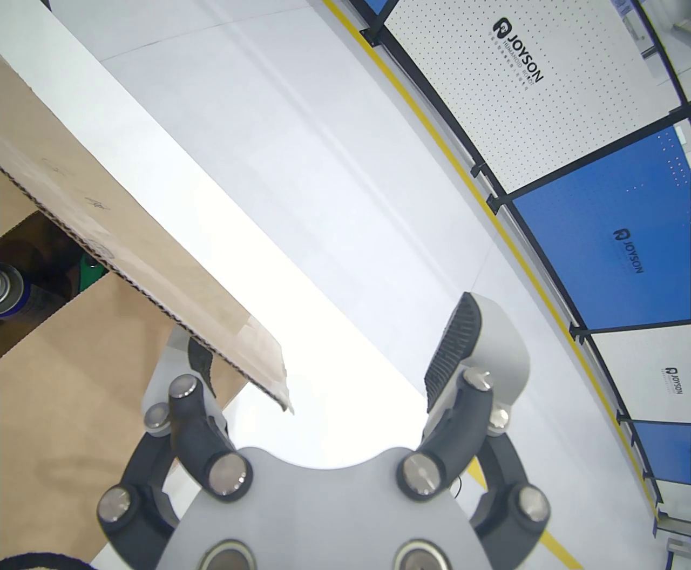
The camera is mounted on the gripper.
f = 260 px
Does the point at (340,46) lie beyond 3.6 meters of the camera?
No.
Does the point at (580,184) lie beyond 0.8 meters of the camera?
Yes.
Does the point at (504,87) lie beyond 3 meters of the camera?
No.
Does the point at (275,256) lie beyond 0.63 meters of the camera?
No.
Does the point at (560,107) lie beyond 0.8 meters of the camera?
Yes.
